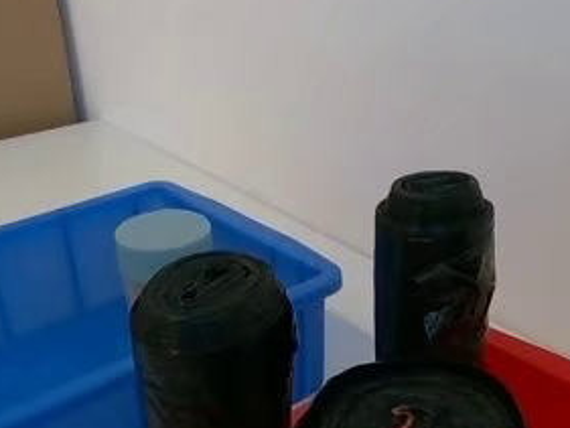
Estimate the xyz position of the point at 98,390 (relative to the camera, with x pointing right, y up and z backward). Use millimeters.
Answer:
(-75, -72, -331)

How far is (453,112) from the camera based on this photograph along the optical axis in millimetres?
463

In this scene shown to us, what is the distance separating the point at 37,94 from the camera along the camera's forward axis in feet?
2.791

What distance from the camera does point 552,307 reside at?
0.444m

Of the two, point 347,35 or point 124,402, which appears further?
point 347,35

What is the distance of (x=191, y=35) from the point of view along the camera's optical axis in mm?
671

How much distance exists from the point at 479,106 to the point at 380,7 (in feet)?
0.304

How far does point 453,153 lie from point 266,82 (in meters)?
0.185

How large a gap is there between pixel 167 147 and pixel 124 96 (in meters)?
0.081

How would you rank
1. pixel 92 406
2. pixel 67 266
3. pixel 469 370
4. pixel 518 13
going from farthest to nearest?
pixel 67 266 > pixel 518 13 > pixel 92 406 > pixel 469 370

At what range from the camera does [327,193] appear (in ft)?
1.921

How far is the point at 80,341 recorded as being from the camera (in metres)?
0.481

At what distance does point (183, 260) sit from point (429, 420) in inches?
3.71

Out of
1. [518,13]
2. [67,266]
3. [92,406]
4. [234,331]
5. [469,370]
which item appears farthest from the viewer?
[67,266]

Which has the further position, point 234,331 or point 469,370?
point 234,331

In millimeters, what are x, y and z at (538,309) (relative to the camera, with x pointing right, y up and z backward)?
(148, -56, -453)

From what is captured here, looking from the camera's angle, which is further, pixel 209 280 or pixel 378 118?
pixel 378 118

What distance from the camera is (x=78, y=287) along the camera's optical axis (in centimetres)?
49.7

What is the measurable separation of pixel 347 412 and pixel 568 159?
29.9 centimetres

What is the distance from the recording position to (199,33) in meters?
0.661

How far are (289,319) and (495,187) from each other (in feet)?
0.908

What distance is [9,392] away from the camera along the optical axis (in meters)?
0.442

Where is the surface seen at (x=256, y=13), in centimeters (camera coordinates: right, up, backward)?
(-1.9, 14.4, -59.1)
